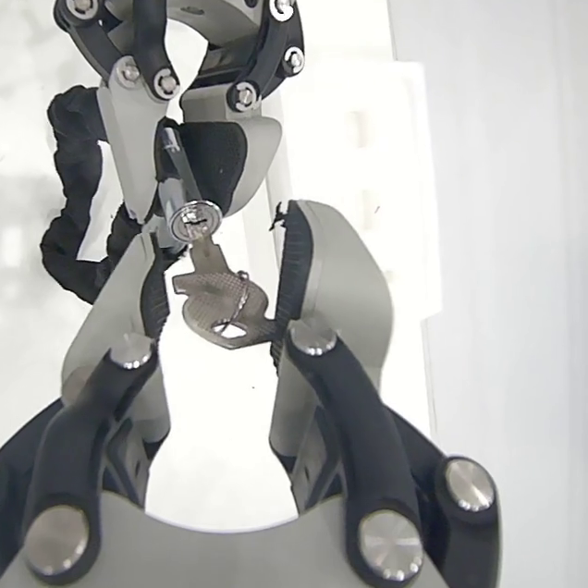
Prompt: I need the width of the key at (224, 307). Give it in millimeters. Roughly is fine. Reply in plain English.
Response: A gripper closing on the key at (224, 307) needs an opening of about 29 mm.

